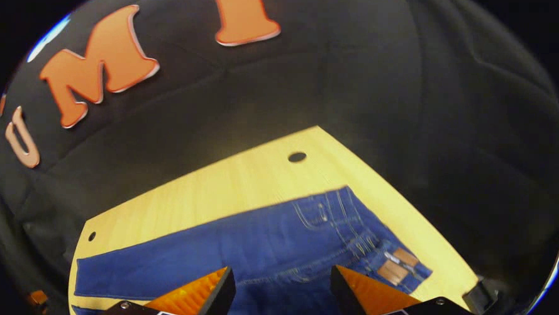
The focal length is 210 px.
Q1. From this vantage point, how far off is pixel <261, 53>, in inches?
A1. 17.7 inches

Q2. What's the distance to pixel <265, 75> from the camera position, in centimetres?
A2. 49.7 centimetres

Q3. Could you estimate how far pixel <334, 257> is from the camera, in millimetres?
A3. 281 millimetres

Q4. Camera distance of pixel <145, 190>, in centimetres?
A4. 58.8 centimetres

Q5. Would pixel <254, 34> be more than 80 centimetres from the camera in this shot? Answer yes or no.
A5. no

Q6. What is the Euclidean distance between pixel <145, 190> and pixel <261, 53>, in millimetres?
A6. 611 millimetres

